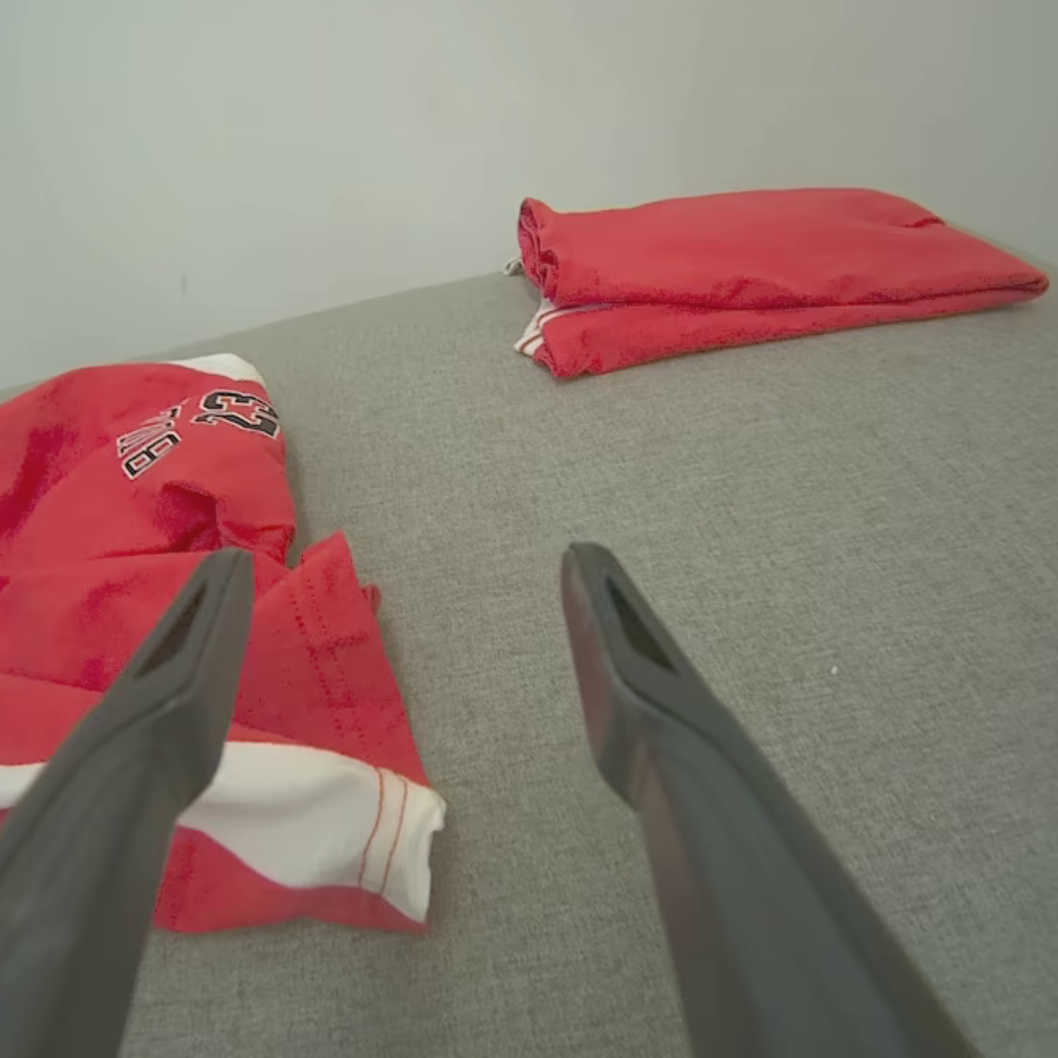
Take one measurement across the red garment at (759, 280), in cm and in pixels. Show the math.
True size ≈ 21.2 cm
Edges: (538, 288), (1038, 270)
Size in the image = √((1038 - 538)² + (288 - 270)²) = 500 px
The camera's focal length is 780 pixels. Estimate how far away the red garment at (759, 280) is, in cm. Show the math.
Depth = focal length · true size / size in the image = 780 · 21.2 / 500 = 33.1 cm
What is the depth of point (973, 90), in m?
0.589
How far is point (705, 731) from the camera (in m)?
0.079
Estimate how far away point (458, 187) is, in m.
0.608
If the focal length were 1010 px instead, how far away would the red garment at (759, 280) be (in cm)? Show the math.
Depth = focal length · true size / size in the image = 1010 · 21.2 / 500 = 42.8 cm
